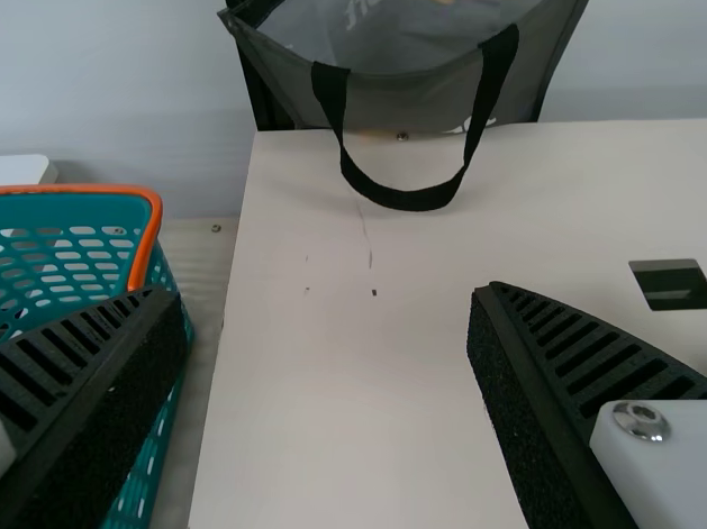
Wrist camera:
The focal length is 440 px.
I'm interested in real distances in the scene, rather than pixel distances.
The segment joining the point at (597, 160) and the point at (302, 501) has a length of 44.0 centimetres.
The point at (316, 181) and the point at (662, 517) are 43.1 centimetres apart.
The photo places the point at (597, 160) at a depth of 46.9 centimetres.
Taking depth into account, the point at (133, 475) and the point at (492, 465) are 28.9 centimetres apart.
In camera coordinates, the point at (492, 465) has a depth of 30.0 centimetres.
